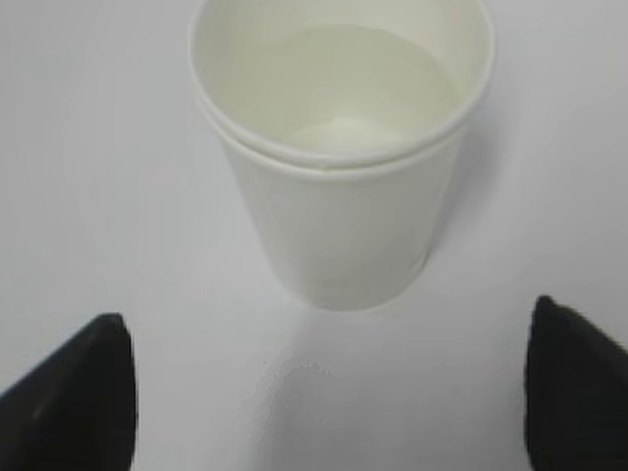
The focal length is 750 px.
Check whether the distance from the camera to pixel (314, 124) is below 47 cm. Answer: Yes.
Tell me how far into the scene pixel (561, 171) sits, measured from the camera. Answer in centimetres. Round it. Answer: 26 cm.
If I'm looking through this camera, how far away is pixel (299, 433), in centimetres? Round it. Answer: 22 cm.
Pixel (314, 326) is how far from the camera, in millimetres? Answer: 234 mm.
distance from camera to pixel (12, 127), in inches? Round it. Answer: 11 in.
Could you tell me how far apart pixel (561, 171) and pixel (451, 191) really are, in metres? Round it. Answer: 0.04 m.
